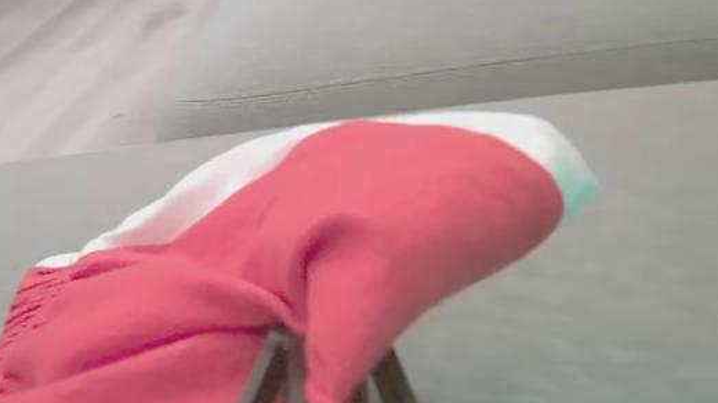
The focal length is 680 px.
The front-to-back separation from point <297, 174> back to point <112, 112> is 1.3 metres.
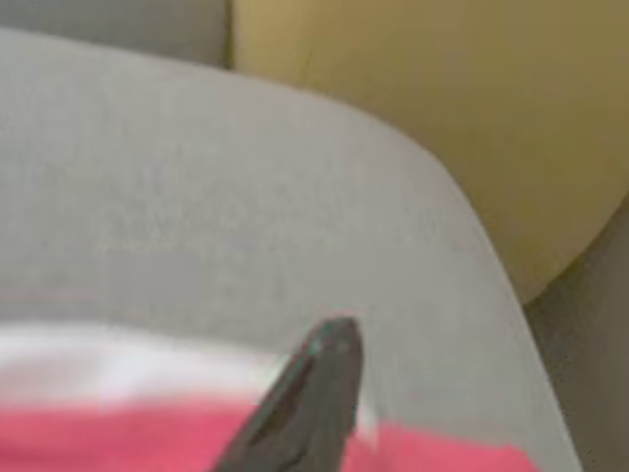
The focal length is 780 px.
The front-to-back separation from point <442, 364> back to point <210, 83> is 0.1 metres.
